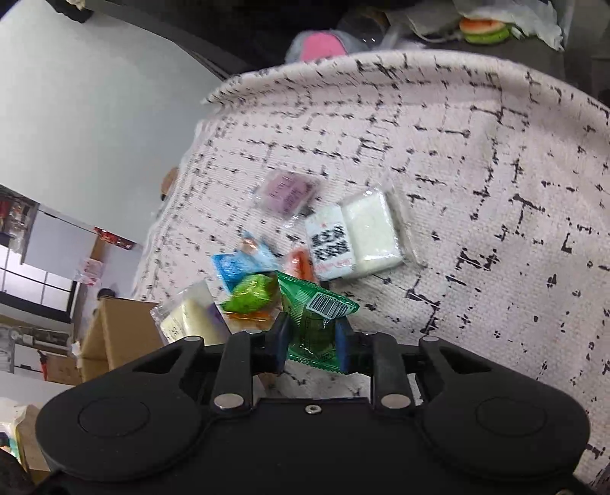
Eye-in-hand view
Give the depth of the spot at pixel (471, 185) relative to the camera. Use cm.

16.3 centimeters.

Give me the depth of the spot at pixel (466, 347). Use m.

0.147 meters.

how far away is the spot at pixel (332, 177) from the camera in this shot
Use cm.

23.7 centimeters.

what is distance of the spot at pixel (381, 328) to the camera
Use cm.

18.0 centimeters.

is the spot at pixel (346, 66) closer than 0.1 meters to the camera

No.

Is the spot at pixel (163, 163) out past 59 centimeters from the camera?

Yes.

